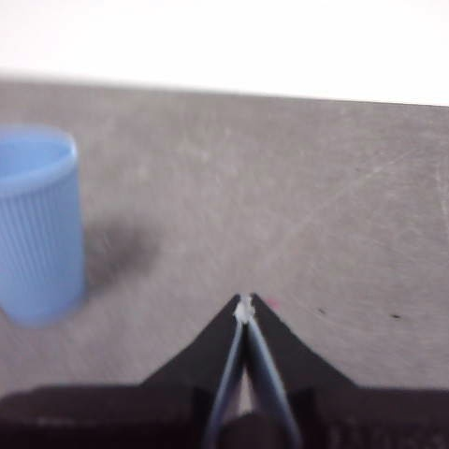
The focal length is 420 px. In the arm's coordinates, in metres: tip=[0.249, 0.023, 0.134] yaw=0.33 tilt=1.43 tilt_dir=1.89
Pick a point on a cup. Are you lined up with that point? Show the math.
Cup: at (17, 225)
Going straight down, the gripper lands: below the picture
Error right in the picture ≈ -0.126 m
Error up in the picture ≈ 0.101 m
Picture right, in the arm's axes = (cos(yaw), sin(yaw)) = (cos(0.33), sin(0.33)) = (0.946, 0.324)
Picture up, in the arm's axes = (-sin(yaw), cos(yaw)) = (-0.324, 0.946)
Move = error right × picture right + error up × picture up = -0.126 × (0.946, 0.324) + 0.101 × (-0.324, 0.946) = (-0.152, 0.055) m
New position = tip + move = (0.249, 0.023) + (-0.152, 0.055) = (0.097, 0.078) m
Length of the move = √((-0.152)² + 0.055²) = 0.162 m
Lined up (within 0.02 m)? 0.162 ≥ 0.02, so no
